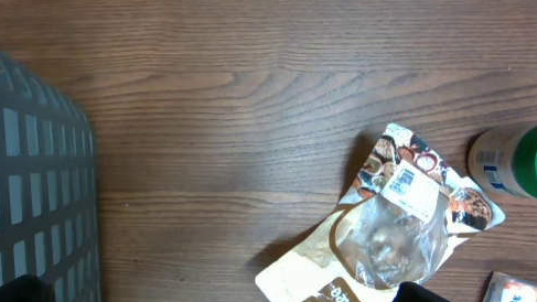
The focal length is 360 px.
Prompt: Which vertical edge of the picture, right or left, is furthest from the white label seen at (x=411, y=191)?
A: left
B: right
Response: A

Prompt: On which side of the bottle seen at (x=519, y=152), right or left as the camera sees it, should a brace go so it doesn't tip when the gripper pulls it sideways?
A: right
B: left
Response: B

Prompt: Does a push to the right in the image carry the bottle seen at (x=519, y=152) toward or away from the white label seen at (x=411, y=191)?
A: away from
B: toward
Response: A

